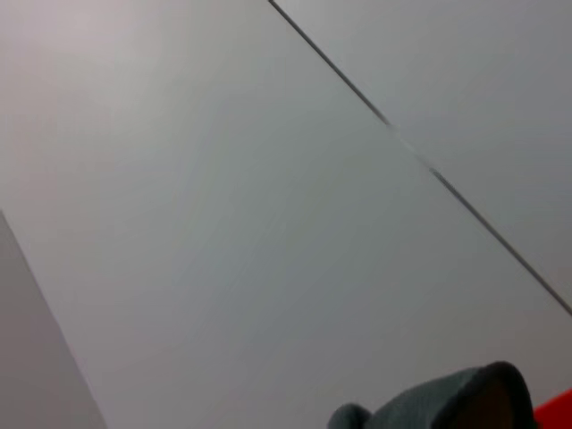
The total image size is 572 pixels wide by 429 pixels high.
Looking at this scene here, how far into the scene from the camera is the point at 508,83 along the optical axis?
1.792 feet

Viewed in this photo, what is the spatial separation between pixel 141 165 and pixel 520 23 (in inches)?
16.63

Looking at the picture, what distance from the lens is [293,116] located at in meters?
0.595

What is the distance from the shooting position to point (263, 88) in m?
0.610

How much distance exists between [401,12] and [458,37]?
2.68 inches

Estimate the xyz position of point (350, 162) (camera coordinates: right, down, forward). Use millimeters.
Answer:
(74, -58, 569)

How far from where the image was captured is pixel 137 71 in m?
0.635

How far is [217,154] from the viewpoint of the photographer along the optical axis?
0.595m

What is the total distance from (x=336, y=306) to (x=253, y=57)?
0.975ft

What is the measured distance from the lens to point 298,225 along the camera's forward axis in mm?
560

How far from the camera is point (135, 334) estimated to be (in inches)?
21.76

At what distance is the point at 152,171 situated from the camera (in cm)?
59.9

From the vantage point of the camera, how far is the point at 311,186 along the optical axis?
1.868 ft

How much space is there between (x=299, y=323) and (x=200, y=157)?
21.0 cm

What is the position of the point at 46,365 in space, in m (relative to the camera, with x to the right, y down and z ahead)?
(-0.230, 0.146, 0.542)

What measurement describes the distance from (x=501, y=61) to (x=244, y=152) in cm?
27.8

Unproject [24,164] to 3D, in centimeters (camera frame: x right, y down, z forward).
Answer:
(-28.9, -5.9, 62.1)

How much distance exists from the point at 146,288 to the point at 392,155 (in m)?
0.289
